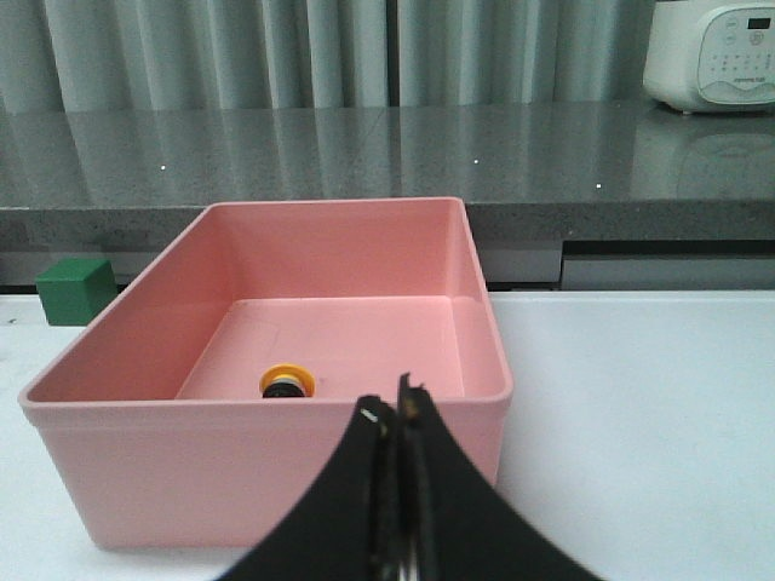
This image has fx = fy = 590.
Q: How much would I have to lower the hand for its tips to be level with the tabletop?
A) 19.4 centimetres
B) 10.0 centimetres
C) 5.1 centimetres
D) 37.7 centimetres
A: A
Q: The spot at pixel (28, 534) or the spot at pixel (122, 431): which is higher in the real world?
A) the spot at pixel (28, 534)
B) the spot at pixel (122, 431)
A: B
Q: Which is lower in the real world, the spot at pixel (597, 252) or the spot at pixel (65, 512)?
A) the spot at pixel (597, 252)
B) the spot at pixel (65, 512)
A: B
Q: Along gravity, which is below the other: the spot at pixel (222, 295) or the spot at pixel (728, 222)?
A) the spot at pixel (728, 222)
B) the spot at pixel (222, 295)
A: B
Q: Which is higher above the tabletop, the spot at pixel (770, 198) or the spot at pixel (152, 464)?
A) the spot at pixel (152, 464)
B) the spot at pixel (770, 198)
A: B
